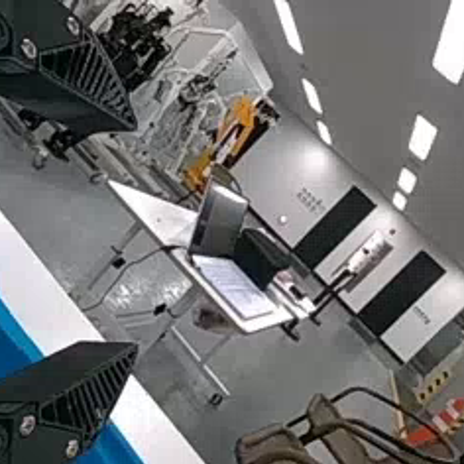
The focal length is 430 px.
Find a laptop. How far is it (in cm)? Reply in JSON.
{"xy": [225, 207], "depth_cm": 133.5}
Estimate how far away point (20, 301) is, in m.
0.42
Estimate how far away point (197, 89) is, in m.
4.40
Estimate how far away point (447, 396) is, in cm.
731.8
